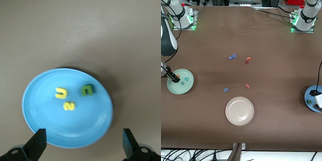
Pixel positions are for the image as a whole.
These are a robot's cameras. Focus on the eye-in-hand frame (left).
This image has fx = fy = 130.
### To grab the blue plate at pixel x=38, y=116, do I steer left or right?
left

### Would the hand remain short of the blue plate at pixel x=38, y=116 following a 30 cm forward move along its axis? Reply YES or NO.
NO

